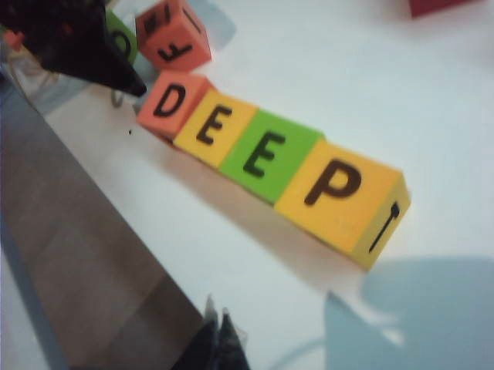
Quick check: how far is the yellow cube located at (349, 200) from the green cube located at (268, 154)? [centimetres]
5.9 cm

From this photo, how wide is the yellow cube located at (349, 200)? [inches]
2.5 in

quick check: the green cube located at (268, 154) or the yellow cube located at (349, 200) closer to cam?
The yellow cube

